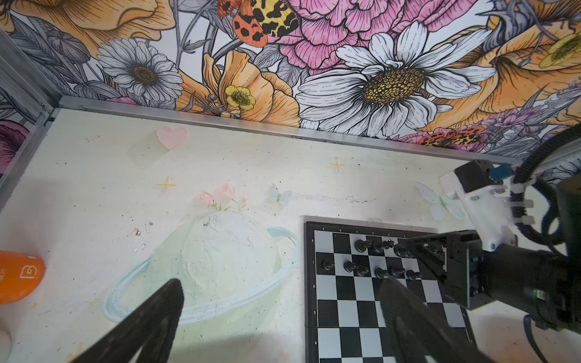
Query: From the fingertips, how far forward (along the gripper axis) is the black-and-silver chessboard at pixel (346, 301)? Report lengths in centimetres.
Result: Roughly 13.6 cm ahead of the tips.
Query: For the black-and-silver chessboard at pixel (346, 301), what's the left/right correction for the gripper? Report lengths in centimetres.
Result: Looks like 9.9 cm to the right.
Query: wrist cam says up or down from the tool axis for the black-and-silver chessboard at pixel (346, 301)?
Result: Head down to aim at the black-and-silver chessboard at pixel (346, 301).
